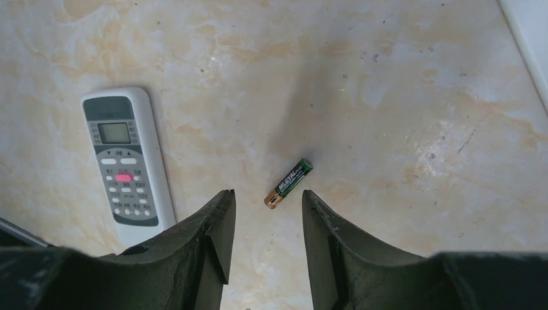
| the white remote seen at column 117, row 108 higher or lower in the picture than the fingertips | higher |
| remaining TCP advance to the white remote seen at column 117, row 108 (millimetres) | 73 |
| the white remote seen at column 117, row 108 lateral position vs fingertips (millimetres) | 107 left |
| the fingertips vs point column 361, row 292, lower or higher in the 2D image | higher |
